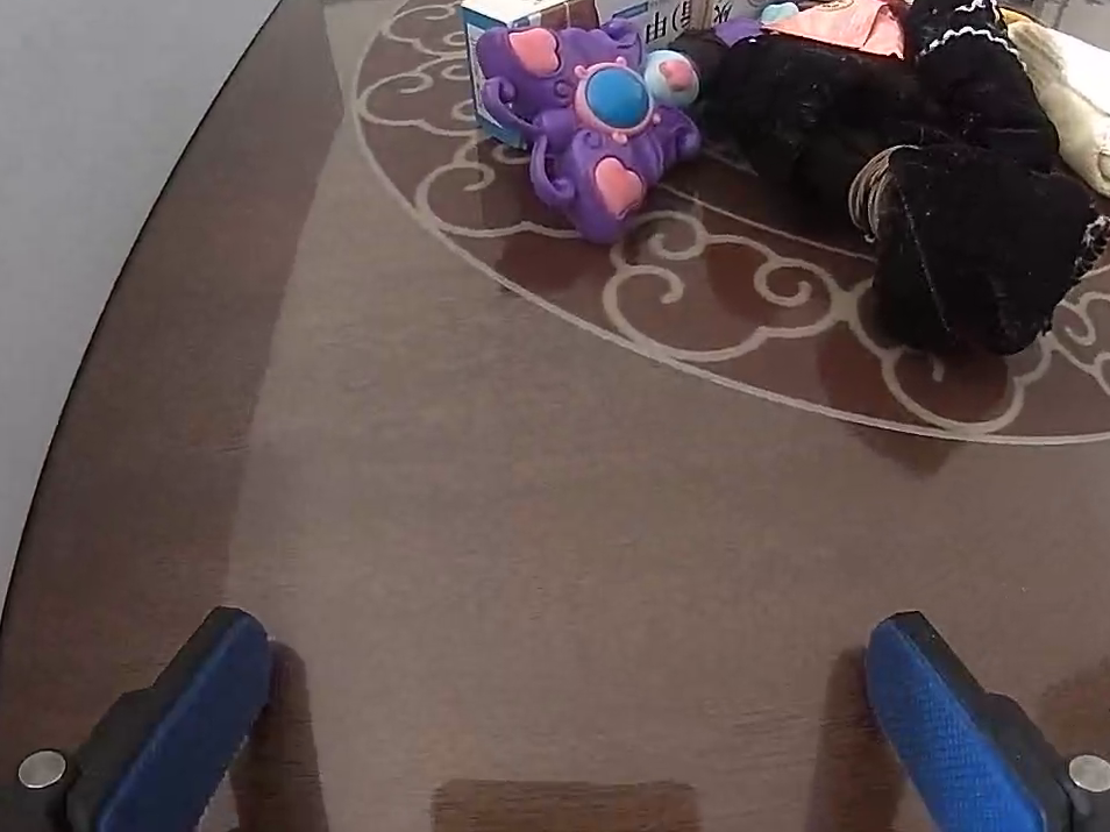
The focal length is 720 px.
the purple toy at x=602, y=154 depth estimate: 154 mm
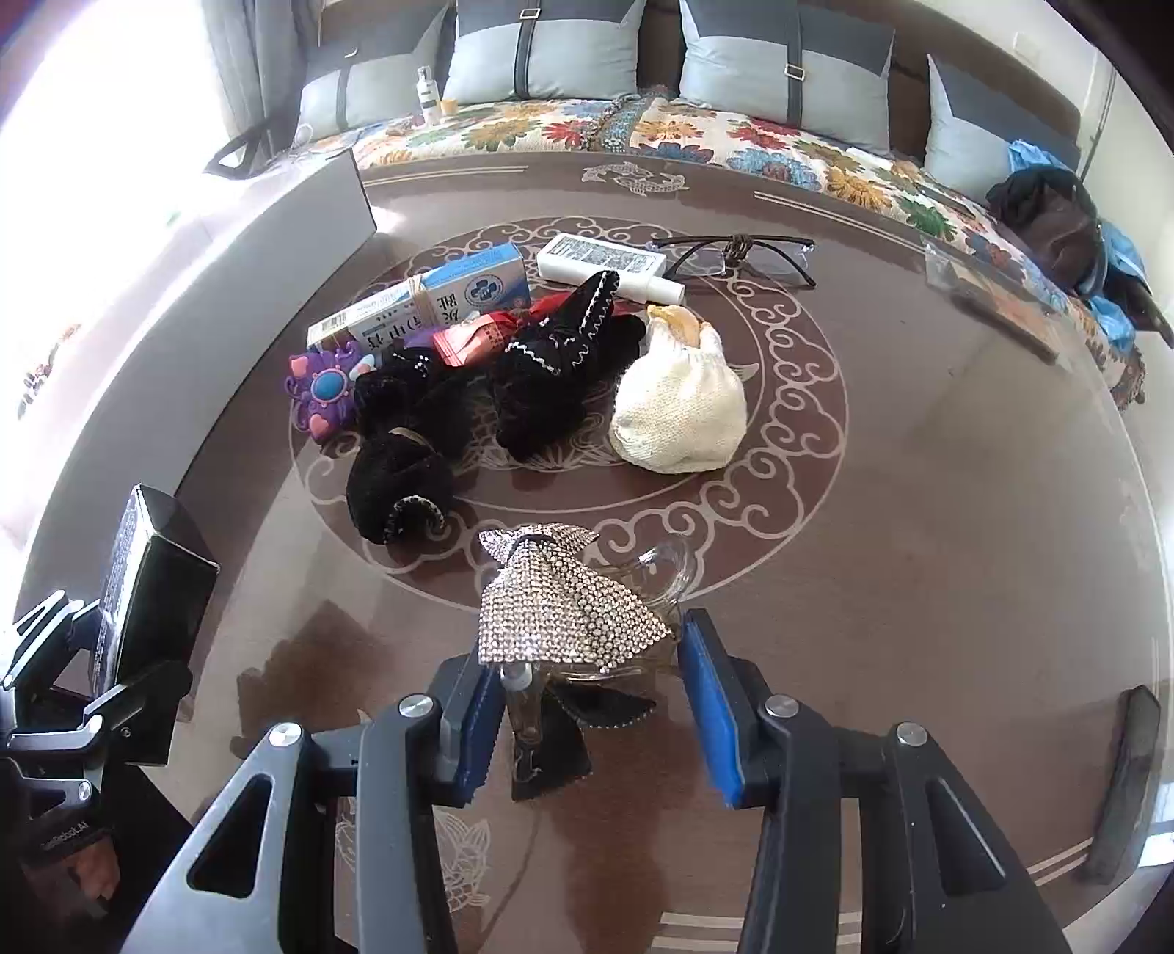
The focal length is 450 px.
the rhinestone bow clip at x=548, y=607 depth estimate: 107 mm
